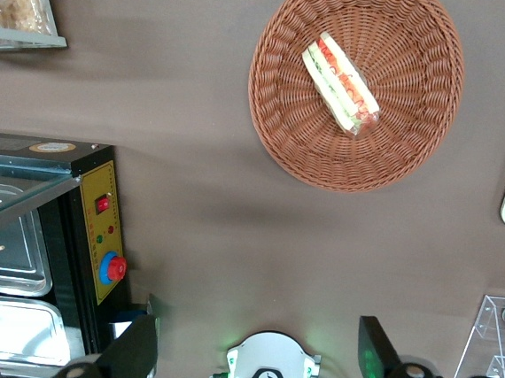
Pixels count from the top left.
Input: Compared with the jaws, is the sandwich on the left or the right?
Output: Right.
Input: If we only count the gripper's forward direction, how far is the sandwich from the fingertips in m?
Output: 0.307 m.
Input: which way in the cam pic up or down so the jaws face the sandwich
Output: Up.
